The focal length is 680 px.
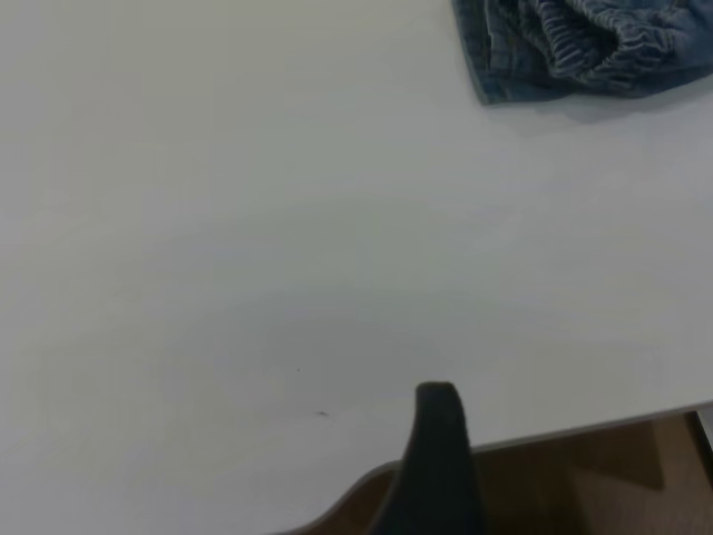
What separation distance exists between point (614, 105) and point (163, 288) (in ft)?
1.143

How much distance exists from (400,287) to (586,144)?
0.180m

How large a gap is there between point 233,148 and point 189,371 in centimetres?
17.0

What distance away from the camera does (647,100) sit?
0.513 metres

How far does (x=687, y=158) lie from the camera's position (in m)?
0.486

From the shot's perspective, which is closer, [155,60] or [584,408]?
[584,408]

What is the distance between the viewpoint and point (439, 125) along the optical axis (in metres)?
0.501

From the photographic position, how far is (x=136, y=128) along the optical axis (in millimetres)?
494

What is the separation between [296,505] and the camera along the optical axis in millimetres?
359

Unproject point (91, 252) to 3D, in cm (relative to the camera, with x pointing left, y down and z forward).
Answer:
(17.4, -1.4, 44.2)

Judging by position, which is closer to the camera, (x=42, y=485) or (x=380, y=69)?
(x=42, y=485)

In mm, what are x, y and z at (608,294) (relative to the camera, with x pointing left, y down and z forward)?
(-152, 13, 427)

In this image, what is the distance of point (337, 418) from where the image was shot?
38.4cm

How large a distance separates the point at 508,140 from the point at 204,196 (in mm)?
218

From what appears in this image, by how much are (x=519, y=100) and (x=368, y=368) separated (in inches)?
9.32

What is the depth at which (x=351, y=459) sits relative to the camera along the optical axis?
1.219ft

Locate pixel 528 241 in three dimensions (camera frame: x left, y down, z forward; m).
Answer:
(-0.108, -0.022, 0.448)

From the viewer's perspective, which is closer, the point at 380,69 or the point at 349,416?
the point at 349,416

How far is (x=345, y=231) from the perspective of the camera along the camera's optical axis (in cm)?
45.1

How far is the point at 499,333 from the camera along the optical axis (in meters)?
0.412

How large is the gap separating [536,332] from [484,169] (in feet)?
0.421
